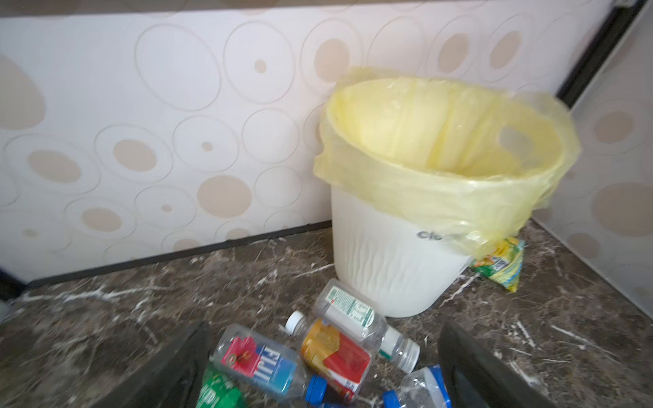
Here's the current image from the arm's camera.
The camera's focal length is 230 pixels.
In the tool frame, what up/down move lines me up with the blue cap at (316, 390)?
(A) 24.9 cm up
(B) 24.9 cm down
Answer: (B)
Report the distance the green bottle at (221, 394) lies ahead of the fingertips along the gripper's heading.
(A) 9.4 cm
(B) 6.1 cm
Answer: (A)
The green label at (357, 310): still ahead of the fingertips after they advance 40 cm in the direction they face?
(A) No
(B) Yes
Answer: (A)
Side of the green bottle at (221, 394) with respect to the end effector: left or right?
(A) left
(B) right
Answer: (A)
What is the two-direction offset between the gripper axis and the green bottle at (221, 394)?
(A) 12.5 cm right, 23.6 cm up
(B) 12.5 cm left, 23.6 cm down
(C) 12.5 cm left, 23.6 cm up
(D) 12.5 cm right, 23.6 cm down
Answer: (B)
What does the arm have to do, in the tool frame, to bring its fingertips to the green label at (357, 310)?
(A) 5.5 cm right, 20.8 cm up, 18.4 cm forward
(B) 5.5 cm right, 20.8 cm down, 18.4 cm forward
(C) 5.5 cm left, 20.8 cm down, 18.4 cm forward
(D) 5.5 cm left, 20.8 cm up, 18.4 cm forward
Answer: (B)
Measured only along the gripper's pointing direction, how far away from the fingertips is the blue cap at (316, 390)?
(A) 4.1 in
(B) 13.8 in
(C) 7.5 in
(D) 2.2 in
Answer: (A)
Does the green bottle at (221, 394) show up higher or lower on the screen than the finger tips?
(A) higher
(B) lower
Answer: (B)
